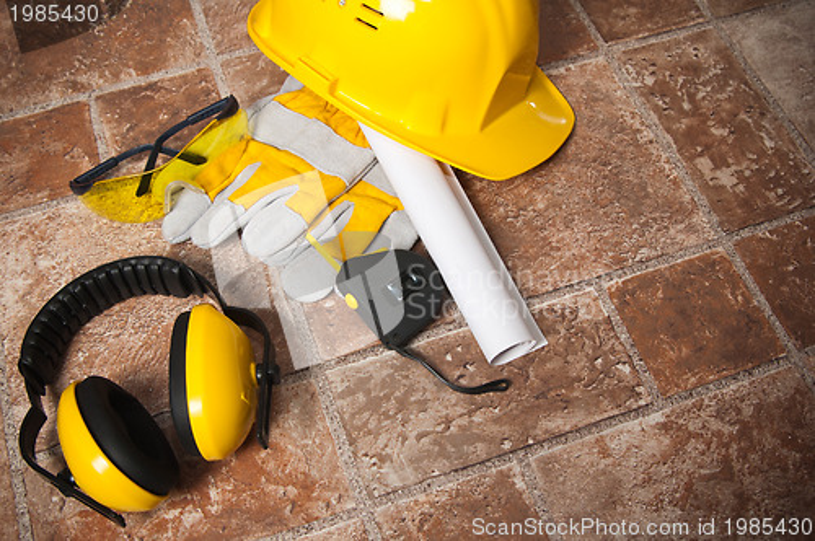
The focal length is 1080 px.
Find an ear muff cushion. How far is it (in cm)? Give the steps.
Position in the image: (127, 435)
Endpoints: (83, 380), (170, 489)
Span in the image = sqrt((170 - 83)^2 + (489 - 380)^2) = 139 px
Physical span ≈ 8.9 cm
Depth = focal length * physical span / span in the image = 1080 * 8.9 / 139 = 69.2 cm
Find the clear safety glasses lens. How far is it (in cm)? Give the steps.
Position in the image: (163, 176)
Endpoints: (88, 207), (245, 116)
Span in the image = sqrt((245 - 88)^2 + (207 - 116)^2) = 181 px
Physical span ≈ 13.5 cm
Depth = focal length * physical span / span in the image = 1080 * 13.5 / 181 = 80.6 cm
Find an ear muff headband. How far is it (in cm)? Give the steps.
Position in the image: (87, 308)
Endpoints: (22, 426), (194, 272)
Span in the image = sqrt((194 - 22)^2 + (426 - 272)^2) = 231 px
Physical span ≈ 16.2 cm
Depth = focal length * physical span / span in the image = 1080 * 16.2 / 231 = 75.7 cm
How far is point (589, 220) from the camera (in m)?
0.829
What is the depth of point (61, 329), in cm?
76.5
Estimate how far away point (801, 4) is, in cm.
92.7
